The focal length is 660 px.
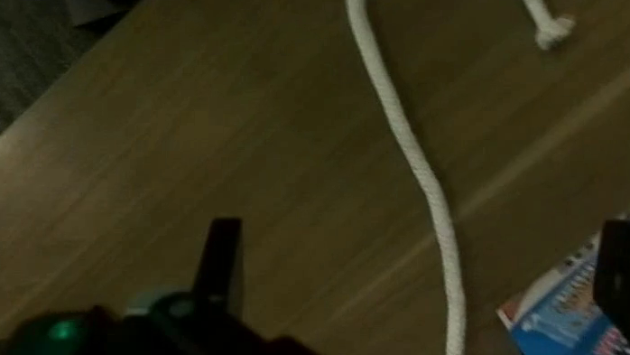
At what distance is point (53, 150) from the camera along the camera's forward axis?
557 mm

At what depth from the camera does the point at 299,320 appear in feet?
1.801

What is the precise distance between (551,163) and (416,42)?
0.137 m

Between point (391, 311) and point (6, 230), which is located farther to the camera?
point (6, 230)

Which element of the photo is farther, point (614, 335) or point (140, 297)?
point (140, 297)

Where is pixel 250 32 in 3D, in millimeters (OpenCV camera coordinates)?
(-52, -116, 522)

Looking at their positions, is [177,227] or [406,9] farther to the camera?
[177,227]

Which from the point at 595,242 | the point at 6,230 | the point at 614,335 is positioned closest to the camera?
the point at 614,335

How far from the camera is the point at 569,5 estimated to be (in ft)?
1.621

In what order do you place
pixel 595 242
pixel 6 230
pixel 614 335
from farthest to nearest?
pixel 6 230
pixel 595 242
pixel 614 335

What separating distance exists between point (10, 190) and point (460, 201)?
38.0 centimetres

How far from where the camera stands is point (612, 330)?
38.2 centimetres

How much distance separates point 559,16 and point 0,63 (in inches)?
43.92

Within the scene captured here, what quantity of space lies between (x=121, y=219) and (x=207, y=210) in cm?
7.6

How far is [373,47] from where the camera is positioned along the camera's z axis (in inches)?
19.94

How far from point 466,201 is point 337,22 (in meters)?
0.173

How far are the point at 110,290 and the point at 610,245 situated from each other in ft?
1.587

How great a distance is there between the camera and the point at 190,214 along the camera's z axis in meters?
0.548

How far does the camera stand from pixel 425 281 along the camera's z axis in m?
0.531

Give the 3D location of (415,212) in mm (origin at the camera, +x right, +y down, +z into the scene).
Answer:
(79, 27, 525)

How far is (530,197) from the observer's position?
0.514m

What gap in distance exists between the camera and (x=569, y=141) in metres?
0.505

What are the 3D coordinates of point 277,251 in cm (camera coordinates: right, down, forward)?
(-3.1, 6.0, 54.4)
